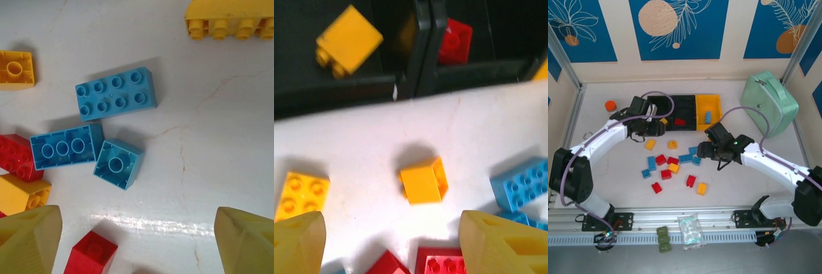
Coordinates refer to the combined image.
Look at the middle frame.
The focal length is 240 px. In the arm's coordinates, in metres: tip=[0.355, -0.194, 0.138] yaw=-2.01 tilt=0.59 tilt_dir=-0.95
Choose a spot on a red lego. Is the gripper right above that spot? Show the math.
Red lego: pixel (455, 41)
Going straight down, the gripper lands at: (348, 182)
Offset right in the image ≈ 0.088 m
Offset up in the image ≈ 0.120 m
Image right, in the arm's axes = (cos(yaw), sin(yaw)) = (cos(-2.01), sin(-2.01)) = (-0.425, -0.905)
Image up, in the arm's axes = (-sin(yaw), cos(yaw)) = (0.905, -0.425)
Move = offset right * image right + offset up * image up = 0.088 * (-0.425, -0.905) + 0.120 * (0.905, -0.425) = (0.071, -0.131) m
Goal = tip + move = (0.355, -0.194) + (0.071, -0.131) = (0.426, -0.325) m
Distance to move = sqrt(0.071^2 + (-0.131)^2) = 0.149 m
Lined up (within 0.02 m)? 0.149 >= 0.02, so no
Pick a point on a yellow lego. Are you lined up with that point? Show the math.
Yellow lego: pixel (349, 41)
Going straight down, the gripper lands at: (348, 182)
Offset right in the image ≈ -0.004 m
Offset up in the image ≈ 0.105 m
Image right, in the arm's axes = (cos(yaw), sin(yaw)) = (cos(-2.01), sin(-2.01)) = (-0.425, -0.905)
Image up, in the arm's axes = (-sin(yaw), cos(yaw)) = (0.905, -0.425)
Move = offset right * image right + offset up * image up = -0.004 * (-0.425, -0.905) + 0.105 * (0.905, -0.425) = (0.097, -0.041) m
Goal = tip + move = (0.355, -0.194) + (0.097, -0.041) = (0.452, -0.235) m
Distance to move = sqrt(0.097^2 + (-0.041)^2) = 0.105 m
Lined up (within 0.02 m)? 0.105 >= 0.02, so no
